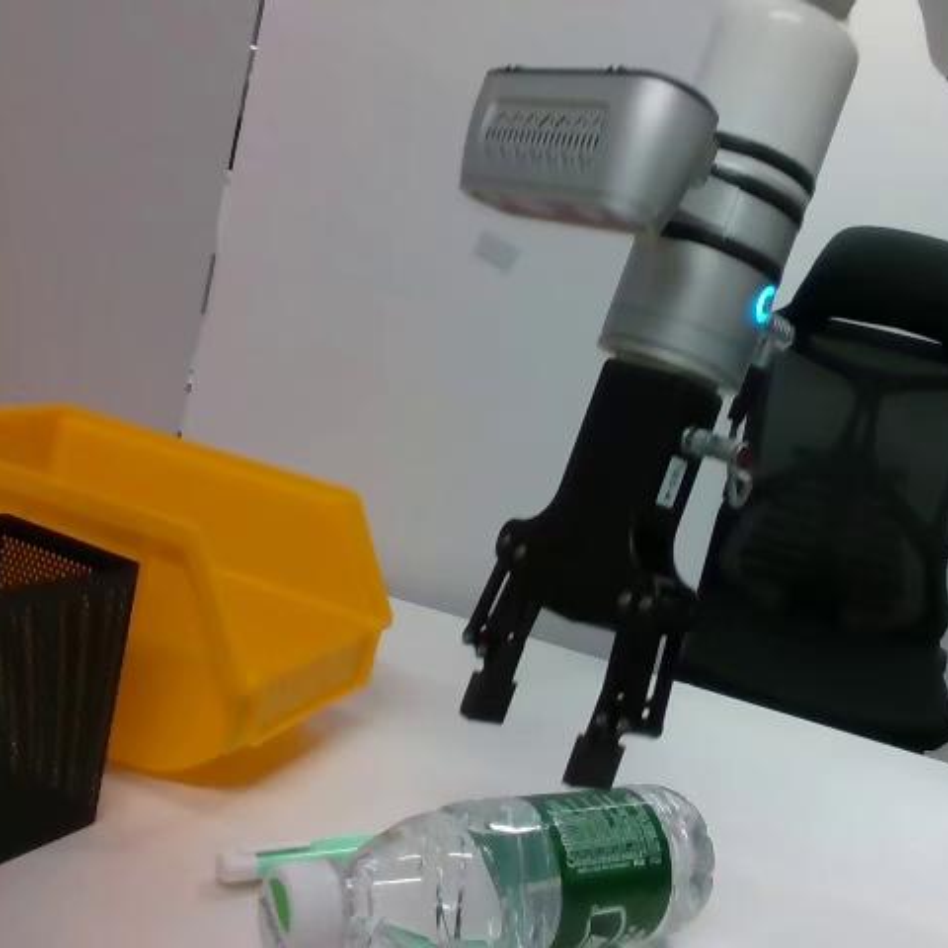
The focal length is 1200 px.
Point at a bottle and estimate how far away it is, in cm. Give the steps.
Pixel: (510, 869)
Endpoints: (241, 866), (713, 866)
Apparent size = 713 - 241 = 472 px
Physical size ~ 18.3 cm
Depth = focal length * physical size / apparent size = 1200 * 18.3 / 472 = 46.5 cm
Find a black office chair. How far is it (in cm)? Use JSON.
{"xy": [864, 553], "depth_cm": 229.9}
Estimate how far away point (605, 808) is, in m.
0.465
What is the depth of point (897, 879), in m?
0.611
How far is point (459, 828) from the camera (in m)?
0.427
